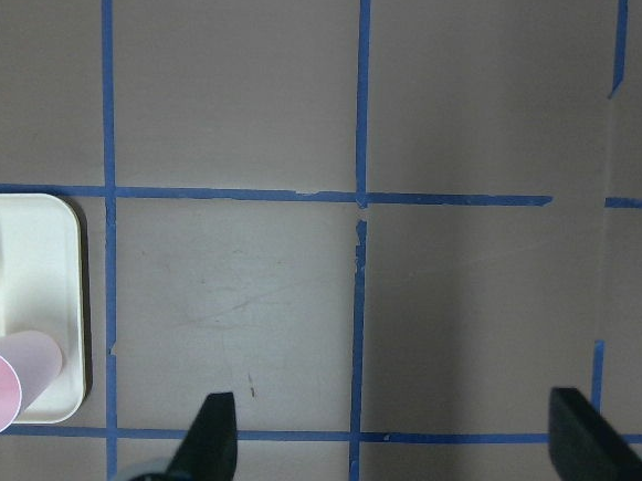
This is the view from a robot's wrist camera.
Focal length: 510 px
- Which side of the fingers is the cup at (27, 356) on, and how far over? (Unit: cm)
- left 29.4 cm
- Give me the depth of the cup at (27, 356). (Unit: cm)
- ~44.2 cm
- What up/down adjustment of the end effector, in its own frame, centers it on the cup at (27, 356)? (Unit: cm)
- down 9.4 cm
